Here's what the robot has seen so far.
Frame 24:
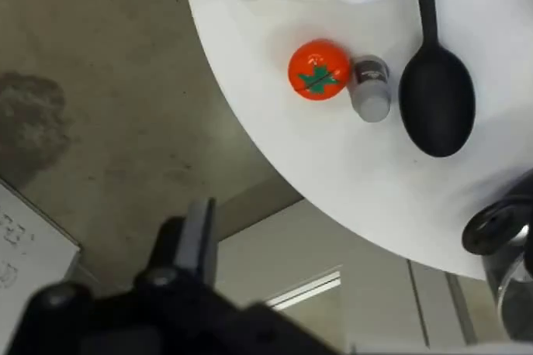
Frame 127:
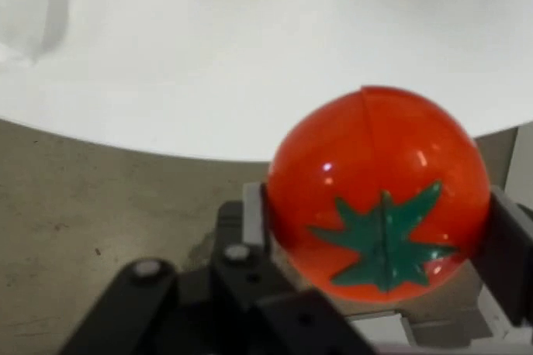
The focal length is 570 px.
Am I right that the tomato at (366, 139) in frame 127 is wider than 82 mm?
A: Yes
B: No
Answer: B
